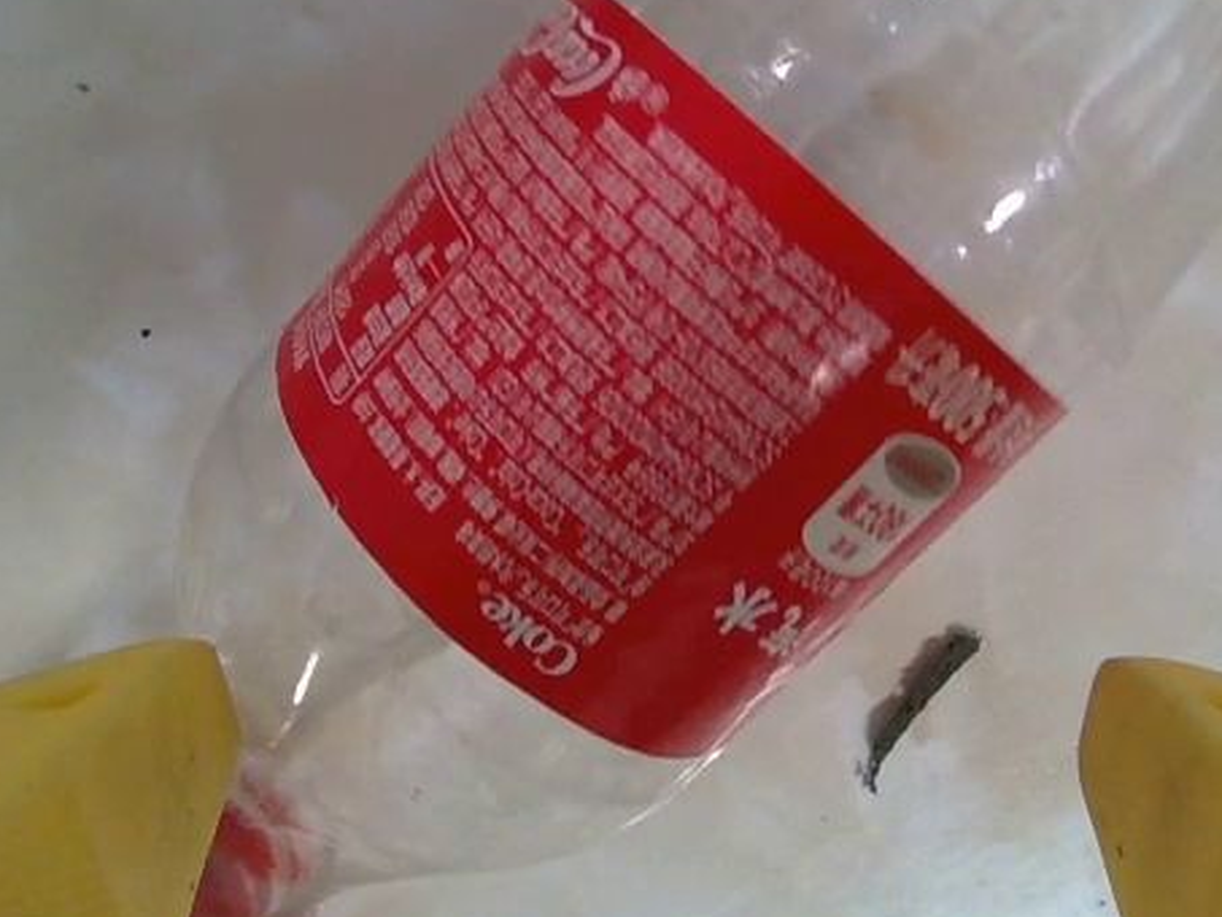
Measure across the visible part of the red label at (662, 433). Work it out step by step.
True size ~ 5.6 cm
Edge pixels: (400, 191), (853, 611)
Apparent size = sqrt((853 - 400)**2 + (611 - 191)**2) = 618 px
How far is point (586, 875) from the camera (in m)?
0.143
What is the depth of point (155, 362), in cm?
14.3
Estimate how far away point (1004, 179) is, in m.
0.148
